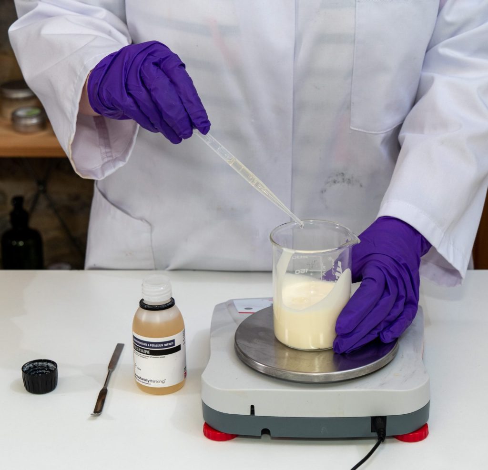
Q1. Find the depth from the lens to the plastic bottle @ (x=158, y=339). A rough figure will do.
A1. Roughly 85 cm

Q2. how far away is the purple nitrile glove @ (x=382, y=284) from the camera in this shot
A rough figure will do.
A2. Roughly 87 cm

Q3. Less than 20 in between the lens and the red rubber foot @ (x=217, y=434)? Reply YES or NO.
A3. NO

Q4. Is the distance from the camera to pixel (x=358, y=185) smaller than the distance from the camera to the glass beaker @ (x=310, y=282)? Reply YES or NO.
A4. NO

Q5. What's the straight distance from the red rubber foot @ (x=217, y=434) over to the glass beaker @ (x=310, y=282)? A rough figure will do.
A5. Roughly 15 cm

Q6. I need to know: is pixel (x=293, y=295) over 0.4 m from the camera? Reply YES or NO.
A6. YES

